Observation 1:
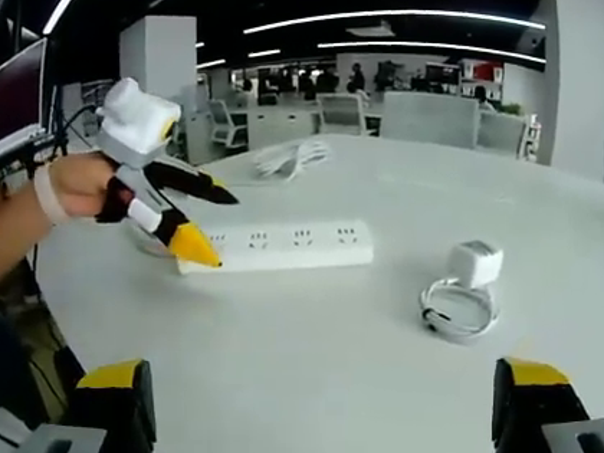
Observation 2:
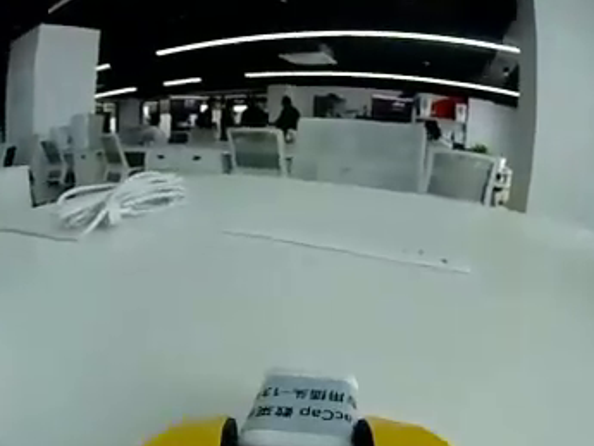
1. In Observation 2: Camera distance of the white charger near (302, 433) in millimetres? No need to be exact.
89
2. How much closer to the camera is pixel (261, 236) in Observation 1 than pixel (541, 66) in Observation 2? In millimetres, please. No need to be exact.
1592
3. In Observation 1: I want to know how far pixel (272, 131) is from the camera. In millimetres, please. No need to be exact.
3005
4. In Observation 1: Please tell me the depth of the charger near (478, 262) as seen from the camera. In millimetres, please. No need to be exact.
234
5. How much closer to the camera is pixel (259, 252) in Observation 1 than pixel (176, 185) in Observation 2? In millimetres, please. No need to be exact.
296
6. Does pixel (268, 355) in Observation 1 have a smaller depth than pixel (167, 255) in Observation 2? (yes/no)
yes
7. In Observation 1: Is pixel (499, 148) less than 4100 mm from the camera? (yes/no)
yes
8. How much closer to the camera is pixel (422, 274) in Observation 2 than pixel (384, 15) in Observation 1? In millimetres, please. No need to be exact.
3596
